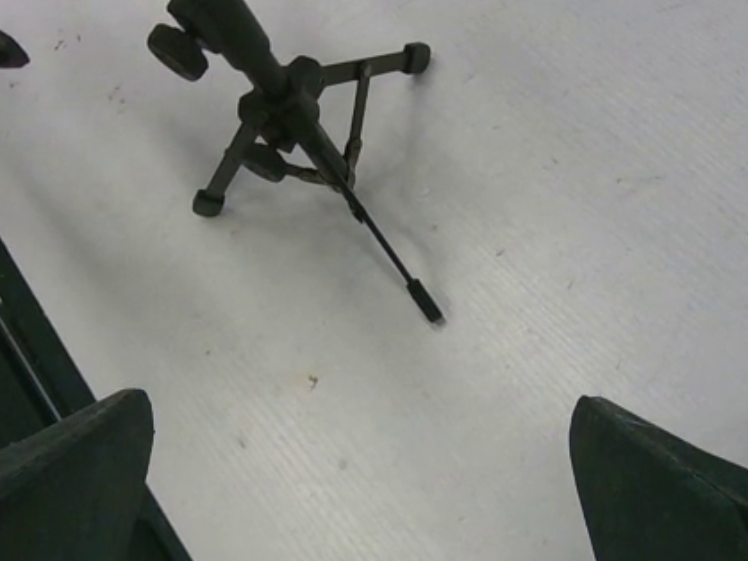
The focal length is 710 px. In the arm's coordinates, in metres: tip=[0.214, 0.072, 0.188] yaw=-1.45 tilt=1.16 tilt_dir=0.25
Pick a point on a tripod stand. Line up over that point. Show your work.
Tripod stand: at (279, 113)
Going straight down, the gripper lands at: (481, 474)
Error right in the picture: about -0.068 m
Error up in the picture: about 0.145 m
Picture right, in the arm's axes = (cos(yaw), sin(yaw)) = (cos(-1.45), sin(-1.45)) = (0.121, -0.993)
Picture up, in the arm's axes = (-sin(yaw), cos(yaw)) = (0.993, 0.121)
Move = error right * picture right + error up * picture up = -0.068 * (0.121, -0.993) + 0.145 * (0.993, 0.121) = (0.136, 0.085) m
Goal = tip + move = (0.214, 0.072) + (0.136, 0.085) = (0.350, 0.157) m
Distance to move = sqrt(0.136^2 + 0.085^2) = 0.160 m
Lined up before the move (within 0.02 m)? 0.160 >= 0.02, so no
